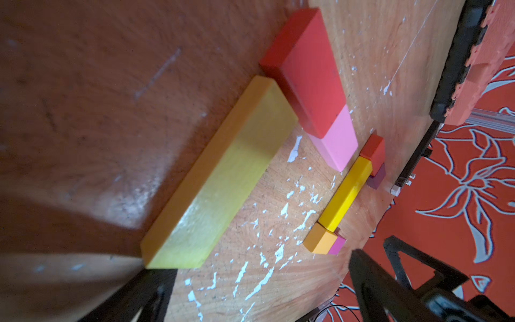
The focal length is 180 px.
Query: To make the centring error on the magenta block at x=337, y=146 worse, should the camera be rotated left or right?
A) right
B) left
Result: B
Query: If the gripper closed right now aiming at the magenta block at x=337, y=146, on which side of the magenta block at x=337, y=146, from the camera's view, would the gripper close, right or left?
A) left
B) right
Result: A
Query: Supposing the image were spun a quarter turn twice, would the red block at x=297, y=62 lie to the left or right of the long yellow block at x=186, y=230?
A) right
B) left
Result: B
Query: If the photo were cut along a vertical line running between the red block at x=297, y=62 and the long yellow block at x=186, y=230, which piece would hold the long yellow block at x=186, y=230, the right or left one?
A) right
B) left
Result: B
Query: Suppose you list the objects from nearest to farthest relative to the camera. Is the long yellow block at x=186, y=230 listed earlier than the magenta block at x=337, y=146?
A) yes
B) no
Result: A
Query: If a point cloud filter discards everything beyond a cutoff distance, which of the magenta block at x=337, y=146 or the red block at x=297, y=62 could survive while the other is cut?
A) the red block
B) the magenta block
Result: A
